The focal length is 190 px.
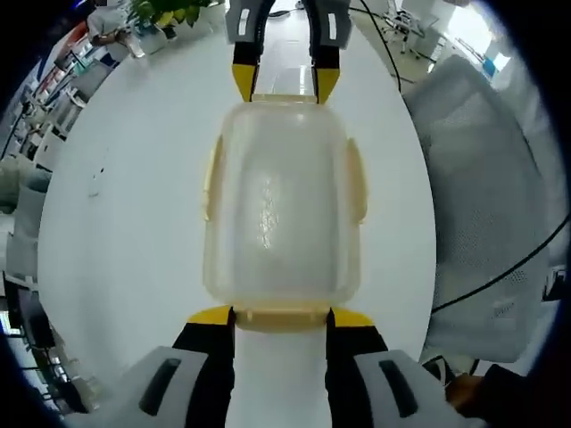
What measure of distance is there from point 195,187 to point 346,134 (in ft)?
0.705

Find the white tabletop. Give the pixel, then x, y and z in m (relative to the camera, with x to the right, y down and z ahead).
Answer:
(126, 222), at (-0.248, 0.003, 0.223)

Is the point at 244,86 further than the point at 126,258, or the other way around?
the point at 126,258

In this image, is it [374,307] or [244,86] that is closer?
[244,86]

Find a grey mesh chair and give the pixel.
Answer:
[486, 205]

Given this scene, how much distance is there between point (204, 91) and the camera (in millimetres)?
271

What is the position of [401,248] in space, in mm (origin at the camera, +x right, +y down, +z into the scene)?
(144, 33, 194)

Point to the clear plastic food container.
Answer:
(285, 205)

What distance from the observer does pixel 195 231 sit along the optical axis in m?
0.212

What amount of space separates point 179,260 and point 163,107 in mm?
309

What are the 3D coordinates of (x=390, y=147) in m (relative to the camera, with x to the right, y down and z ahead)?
(0.153, -0.105, 0.223)

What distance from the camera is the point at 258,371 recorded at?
17.1cm

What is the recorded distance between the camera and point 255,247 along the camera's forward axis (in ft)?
0.543

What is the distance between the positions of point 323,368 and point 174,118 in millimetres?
442

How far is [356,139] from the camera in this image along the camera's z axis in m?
0.228

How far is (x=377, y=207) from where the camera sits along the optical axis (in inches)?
8.12

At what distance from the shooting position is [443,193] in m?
0.207

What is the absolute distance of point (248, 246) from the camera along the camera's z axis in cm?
16.6

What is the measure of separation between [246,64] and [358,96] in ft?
0.708
